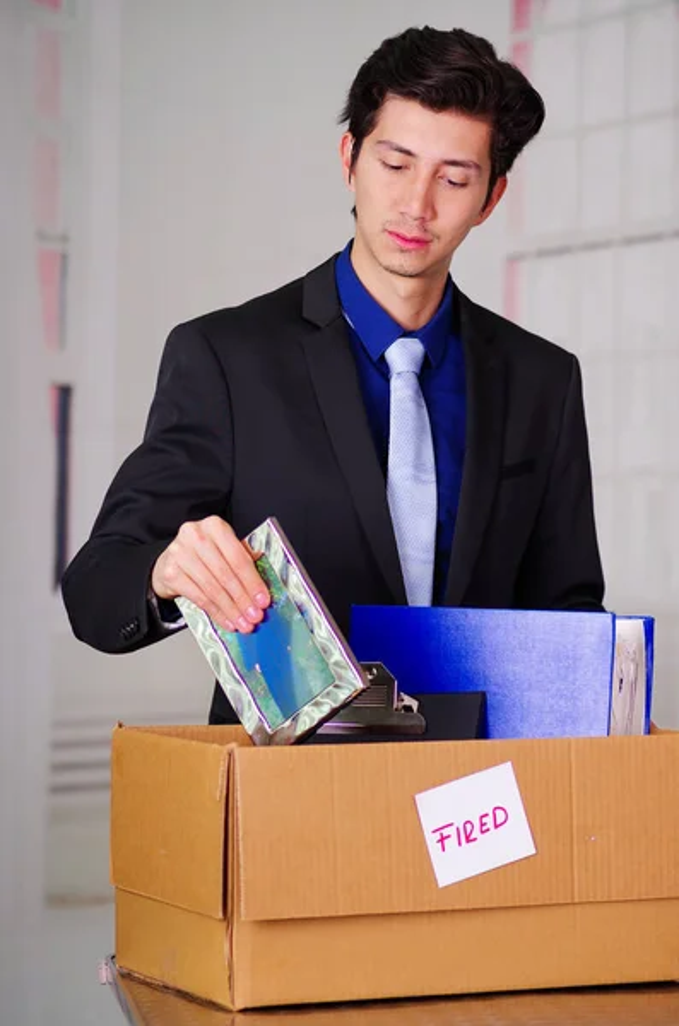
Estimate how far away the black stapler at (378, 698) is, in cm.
214.7
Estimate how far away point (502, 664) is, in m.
2.212
